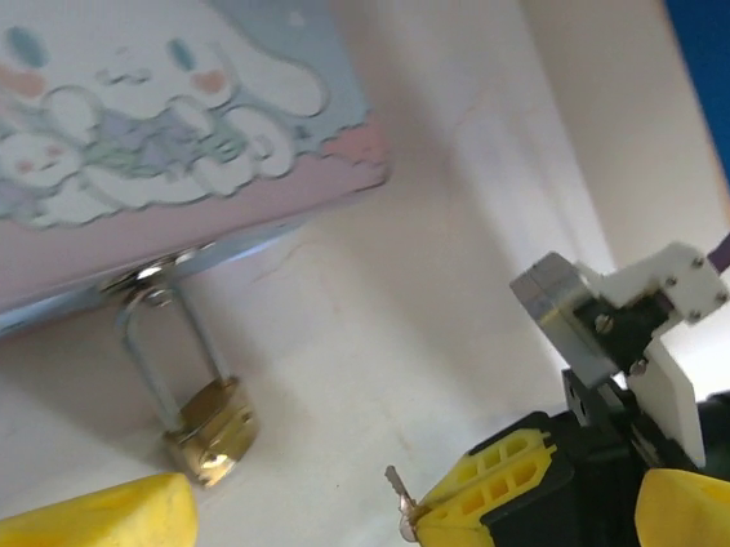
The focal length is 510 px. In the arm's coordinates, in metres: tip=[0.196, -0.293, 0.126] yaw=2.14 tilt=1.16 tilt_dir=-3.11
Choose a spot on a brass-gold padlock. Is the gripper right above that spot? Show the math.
Brass-gold padlock: at (210, 439)
Going straight down, the gripper lands at: (150, 521)
Offset right in the image ≈ 0.004 m
Offset up in the image ≈ 0.023 m
Image right, in the arm's axes = (cos(yaw), sin(yaw)) = (cos(2.14), sin(2.14)) = (-0.539, 0.842)
Image up, in the arm's axes = (-sin(yaw), cos(yaw)) = (-0.842, -0.539)
Move = offset right × image right + offset up × image up = 0.004 × (-0.539, 0.842) + 0.023 × (-0.842, -0.539) = (-0.022, -0.009) m
Goal = tip + move = (0.196, -0.293) + (-0.022, -0.009) = (0.174, -0.302) m
Length of the move = √((-0.022)² + (-0.009)²) = 0.024 m
Lined up (within 0.02 m)? 0.024 ≥ 0.02, so no
